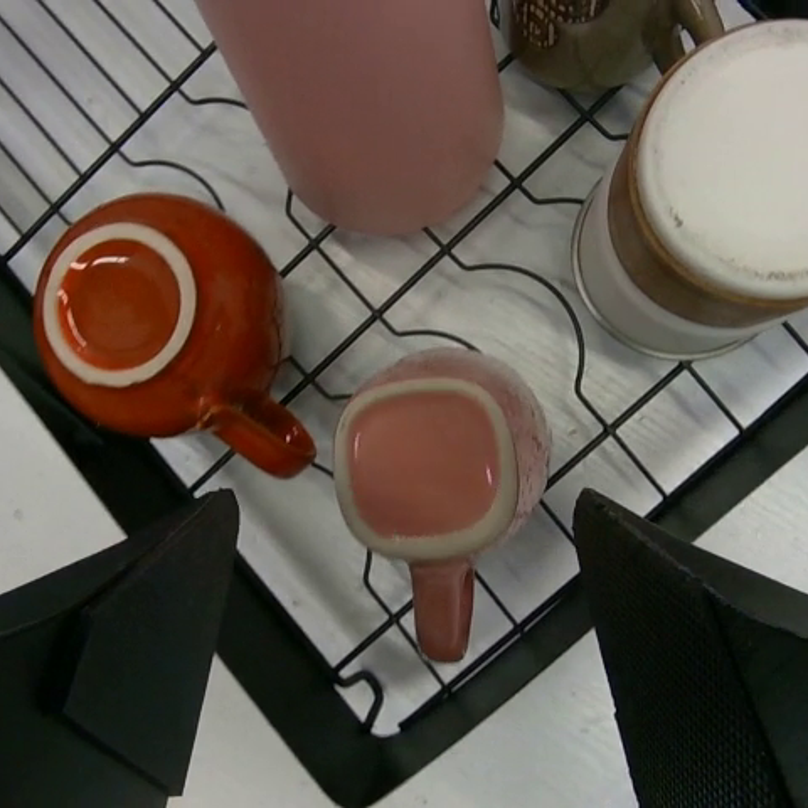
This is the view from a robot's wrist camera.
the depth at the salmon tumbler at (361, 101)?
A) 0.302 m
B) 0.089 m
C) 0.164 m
C) 0.164 m

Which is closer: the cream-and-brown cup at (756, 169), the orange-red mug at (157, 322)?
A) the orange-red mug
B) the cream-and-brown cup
B) the cream-and-brown cup

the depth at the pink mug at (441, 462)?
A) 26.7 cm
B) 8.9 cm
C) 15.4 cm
C) 15.4 cm

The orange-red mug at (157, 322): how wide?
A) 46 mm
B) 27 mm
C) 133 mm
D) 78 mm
D) 78 mm

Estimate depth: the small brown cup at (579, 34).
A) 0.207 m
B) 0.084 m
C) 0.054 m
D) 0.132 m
A) 0.207 m

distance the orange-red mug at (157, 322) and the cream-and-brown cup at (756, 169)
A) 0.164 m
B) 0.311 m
A) 0.164 m

